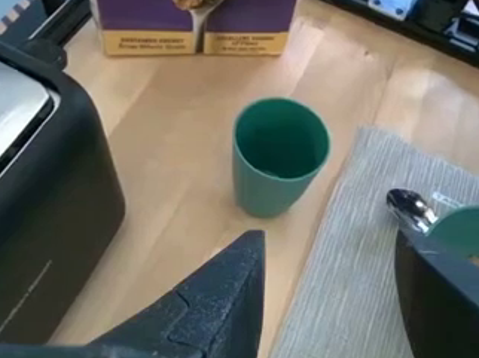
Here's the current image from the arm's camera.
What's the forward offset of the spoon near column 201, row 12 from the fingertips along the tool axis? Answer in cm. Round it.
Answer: That'd be 42 centimetres.
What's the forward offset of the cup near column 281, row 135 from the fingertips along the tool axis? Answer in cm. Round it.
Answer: That'd be 32 centimetres.
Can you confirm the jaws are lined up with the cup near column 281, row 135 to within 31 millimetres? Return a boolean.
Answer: False
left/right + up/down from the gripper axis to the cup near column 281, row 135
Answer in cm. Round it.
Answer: Go 1 centimetre to the left and 7 centimetres down.
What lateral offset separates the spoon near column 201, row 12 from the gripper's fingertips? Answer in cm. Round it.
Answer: 10 centimetres to the left, roughly.
